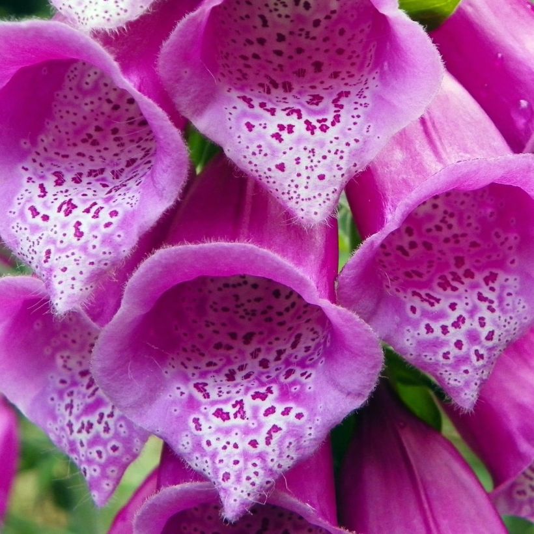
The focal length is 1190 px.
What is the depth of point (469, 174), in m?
0.12
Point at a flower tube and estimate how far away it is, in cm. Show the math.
Location: (238, 340)
Edges: (223, 158), (243, 510)
Size in the image = sqrt((243 - 223)^2 + (510 - 158)^2) = 353 px
True size ≈ 3.7 cm
Distance = focal length * true size / size in the image = 1190 * 3.7 / 353 = 12.5 cm
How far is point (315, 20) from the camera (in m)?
0.13
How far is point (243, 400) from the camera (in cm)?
12.4
